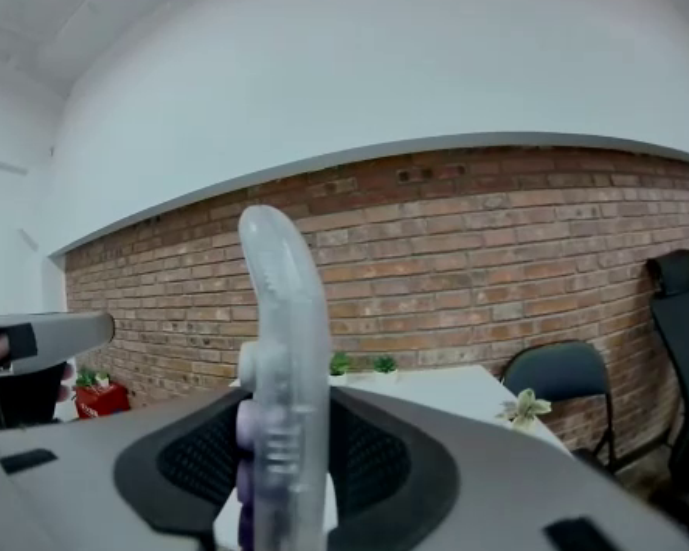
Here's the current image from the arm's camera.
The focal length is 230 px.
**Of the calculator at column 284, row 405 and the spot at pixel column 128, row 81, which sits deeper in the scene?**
spot at pixel column 128, row 81

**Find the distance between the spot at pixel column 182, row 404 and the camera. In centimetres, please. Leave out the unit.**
7.0

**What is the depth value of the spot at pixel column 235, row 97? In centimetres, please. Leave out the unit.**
64.5

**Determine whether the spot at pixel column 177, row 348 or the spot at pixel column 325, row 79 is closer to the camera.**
spot at pixel column 325, row 79

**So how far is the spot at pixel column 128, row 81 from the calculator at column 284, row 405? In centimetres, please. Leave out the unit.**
173.8

